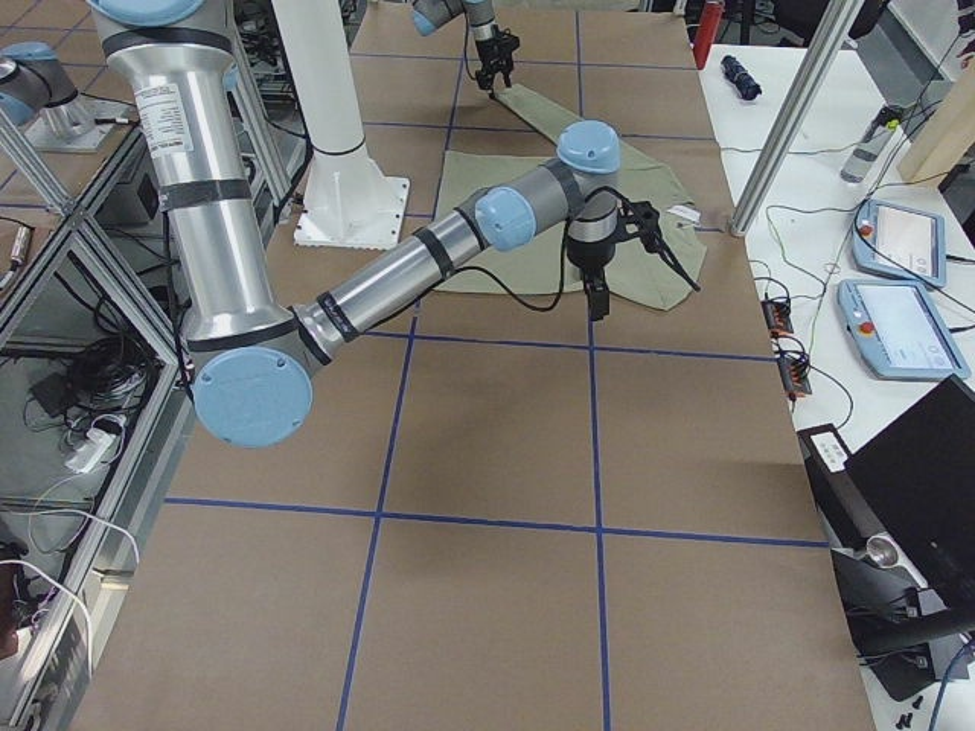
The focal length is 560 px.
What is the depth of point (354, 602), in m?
0.938
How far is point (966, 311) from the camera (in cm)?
142.9
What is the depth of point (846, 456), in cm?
110.9
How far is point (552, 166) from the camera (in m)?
0.693
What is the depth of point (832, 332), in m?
1.394
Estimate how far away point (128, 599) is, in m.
0.943
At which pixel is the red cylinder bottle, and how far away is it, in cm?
(709, 23), 197.3 cm
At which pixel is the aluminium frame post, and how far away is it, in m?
(832, 29), 1.021 m
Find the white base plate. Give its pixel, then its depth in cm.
(349, 203), 138.1 cm
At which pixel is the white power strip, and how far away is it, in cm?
(96, 442), 184.2 cm
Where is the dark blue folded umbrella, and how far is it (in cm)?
(745, 81), 200.1 cm
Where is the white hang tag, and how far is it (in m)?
(678, 210), 1.484 m
